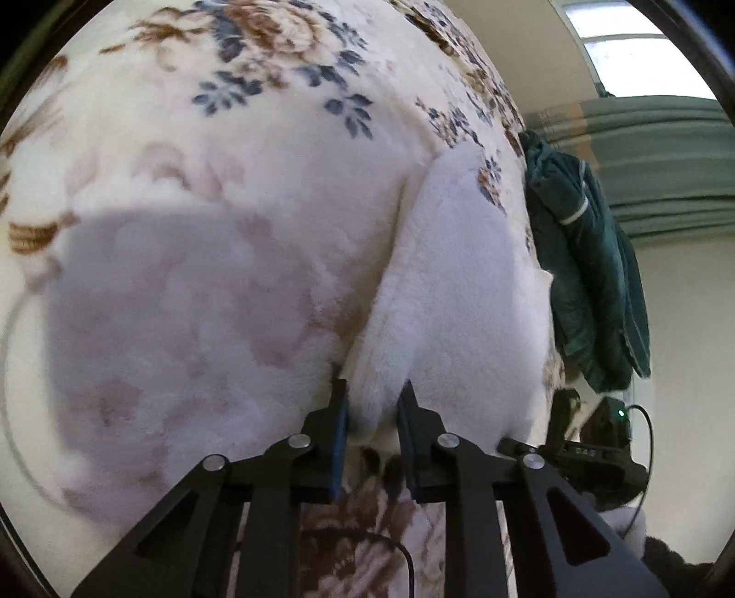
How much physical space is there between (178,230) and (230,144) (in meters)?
0.047

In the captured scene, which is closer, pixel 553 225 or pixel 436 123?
pixel 436 123

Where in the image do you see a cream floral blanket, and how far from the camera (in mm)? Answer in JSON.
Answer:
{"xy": [220, 193], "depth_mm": 96}

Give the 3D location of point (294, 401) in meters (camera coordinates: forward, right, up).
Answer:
(0.124, -0.036, -0.041)

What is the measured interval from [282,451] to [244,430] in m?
0.045

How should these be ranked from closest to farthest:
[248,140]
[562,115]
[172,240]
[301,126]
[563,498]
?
[563,498]
[172,240]
[248,140]
[301,126]
[562,115]

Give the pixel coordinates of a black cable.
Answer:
(411, 571)

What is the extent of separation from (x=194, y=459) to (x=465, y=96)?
59.3cm

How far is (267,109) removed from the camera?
4.38 inches

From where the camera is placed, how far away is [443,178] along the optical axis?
192 mm

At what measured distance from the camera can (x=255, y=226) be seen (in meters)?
0.111

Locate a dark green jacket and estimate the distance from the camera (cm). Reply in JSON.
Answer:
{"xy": [587, 275], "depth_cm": 57.9}

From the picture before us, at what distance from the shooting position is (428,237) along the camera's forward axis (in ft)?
0.531

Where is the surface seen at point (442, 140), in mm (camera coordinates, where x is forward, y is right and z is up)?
(267, 80, 193)

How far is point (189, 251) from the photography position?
0.089 meters

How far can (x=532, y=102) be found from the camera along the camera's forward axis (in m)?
0.896

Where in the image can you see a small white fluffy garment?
(459, 294)

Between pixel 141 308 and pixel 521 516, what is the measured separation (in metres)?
0.132

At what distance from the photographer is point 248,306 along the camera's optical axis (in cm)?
11.1

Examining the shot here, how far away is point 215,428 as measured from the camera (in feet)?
0.308

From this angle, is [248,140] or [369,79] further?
[369,79]
